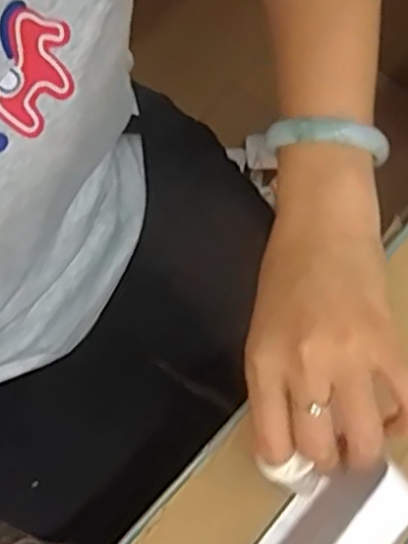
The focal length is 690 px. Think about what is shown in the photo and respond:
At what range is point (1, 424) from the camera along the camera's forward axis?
1.676 ft

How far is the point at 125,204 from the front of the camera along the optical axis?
0.516 m

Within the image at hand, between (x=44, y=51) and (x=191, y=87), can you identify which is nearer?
(x=44, y=51)

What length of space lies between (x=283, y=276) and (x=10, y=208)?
128 mm

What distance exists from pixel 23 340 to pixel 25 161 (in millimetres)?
225

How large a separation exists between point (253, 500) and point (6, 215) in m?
0.192

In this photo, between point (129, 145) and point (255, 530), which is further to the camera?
point (129, 145)

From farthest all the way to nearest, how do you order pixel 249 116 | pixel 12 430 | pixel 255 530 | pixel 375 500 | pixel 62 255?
pixel 249 116 > pixel 12 430 > pixel 62 255 > pixel 255 530 > pixel 375 500

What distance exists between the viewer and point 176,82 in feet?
1.957

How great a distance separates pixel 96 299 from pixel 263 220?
0.162 m

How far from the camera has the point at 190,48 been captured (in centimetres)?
57.1

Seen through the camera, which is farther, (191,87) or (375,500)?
(191,87)

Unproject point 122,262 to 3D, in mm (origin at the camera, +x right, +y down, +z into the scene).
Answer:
(-60, -9, 524)

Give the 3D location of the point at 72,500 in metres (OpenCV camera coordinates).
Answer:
(-0.089, 0.154, 0.508)

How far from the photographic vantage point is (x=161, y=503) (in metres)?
0.379

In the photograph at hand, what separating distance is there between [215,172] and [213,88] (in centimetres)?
7.3

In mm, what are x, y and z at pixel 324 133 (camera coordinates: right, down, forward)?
(59, -68, 332)

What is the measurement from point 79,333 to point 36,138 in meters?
0.256

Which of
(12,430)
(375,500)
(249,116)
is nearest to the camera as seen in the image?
(375,500)

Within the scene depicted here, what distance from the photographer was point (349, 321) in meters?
0.313

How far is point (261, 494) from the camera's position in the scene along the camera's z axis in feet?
1.213

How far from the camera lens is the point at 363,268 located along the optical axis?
0.330 meters

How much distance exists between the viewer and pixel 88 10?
0.860 feet
